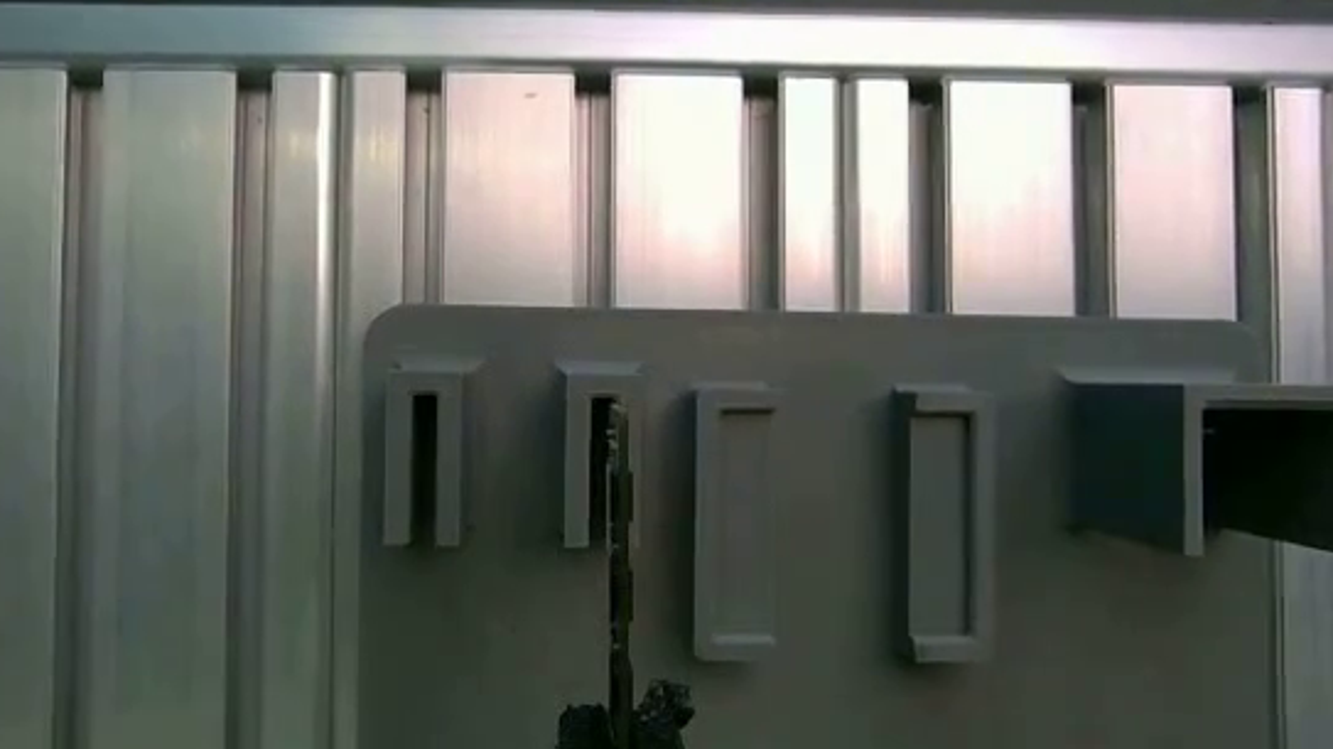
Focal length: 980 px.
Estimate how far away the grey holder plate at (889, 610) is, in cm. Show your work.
Actual size: about 21.0 cm
Edge pixels: (363, 584), (1273, 602)
Apparent size = sqrt((1273 - 363)^2 + (602 - 584)^2) = 910 px
Distance from the camera = focal length * actual size / apparent size = 980 * 21.0 / 910 = 22.6 cm
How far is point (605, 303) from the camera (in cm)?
22.7
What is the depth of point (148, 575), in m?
0.220
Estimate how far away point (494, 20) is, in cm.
22.7
